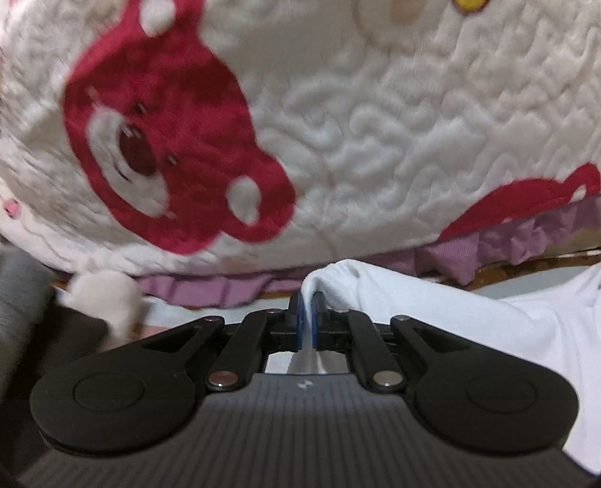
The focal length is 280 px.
Compute the depth of the quilted blanket at pixel (376, 131) in camera coordinates.
It's roughly 18.0 centimeters from the lens.

Please give distance of the quilted blanket at pixel (376, 131) from pixel (539, 288).
Around 20.0 centimeters.

How far is pixel (183, 319) from where the picture was taken?
Somewhere near 24.2 centimeters.

Tell which is farther away: pixel (463, 437) or pixel (500, 253).
Pixel (500, 253) is deeper.

Straight-line distance, pixel (321, 246) to pixel (463, 437)?
My estimate is 20.9 centimeters.

